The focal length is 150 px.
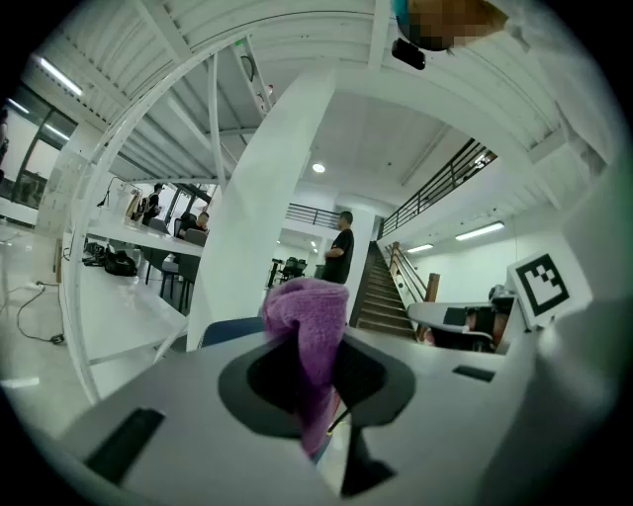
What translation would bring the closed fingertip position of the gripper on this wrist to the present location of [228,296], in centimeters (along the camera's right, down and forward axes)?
(-32.1, 10.7, 38.4)

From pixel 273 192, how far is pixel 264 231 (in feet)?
0.560

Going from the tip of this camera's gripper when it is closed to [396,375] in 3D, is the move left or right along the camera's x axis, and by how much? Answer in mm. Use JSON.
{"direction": "right", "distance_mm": 25}

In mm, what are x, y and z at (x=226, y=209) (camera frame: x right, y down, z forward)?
(-352, -178, 533)

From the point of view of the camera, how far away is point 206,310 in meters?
0.483

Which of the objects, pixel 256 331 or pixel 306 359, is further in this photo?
pixel 256 331

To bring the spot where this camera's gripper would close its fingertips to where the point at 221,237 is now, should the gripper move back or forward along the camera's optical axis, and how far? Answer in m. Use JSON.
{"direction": "forward", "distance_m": 0.408}

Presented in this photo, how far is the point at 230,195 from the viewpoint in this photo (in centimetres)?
54.0

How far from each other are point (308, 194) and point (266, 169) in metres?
6.436

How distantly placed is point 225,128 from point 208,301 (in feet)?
3.629

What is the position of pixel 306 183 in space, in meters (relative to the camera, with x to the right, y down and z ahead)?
(-0.374, -3.264, 6.533)

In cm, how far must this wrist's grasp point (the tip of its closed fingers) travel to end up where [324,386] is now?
4.8

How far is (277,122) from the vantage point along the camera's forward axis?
1.927ft

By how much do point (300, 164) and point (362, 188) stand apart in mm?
6451

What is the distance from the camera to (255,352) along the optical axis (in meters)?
0.063

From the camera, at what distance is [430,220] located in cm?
284.2

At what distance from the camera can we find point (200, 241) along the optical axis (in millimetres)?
938

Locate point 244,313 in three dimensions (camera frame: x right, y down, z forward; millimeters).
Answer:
(-300, 262, 586)

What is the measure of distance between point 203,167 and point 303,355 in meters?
0.946

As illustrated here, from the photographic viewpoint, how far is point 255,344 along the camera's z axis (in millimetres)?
71

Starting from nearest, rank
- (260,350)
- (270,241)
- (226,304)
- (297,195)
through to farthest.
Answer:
(260,350), (226,304), (270,241), (297,195)

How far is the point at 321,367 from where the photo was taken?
0.082 meters

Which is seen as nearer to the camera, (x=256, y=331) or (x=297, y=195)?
(x=256, y=331)

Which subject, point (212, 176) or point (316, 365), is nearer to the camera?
point (316, 365)

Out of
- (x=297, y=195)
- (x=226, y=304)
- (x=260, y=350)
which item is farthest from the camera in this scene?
(x=297, y=195)

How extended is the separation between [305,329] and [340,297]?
29 millimetres

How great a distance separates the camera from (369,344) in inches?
2.85
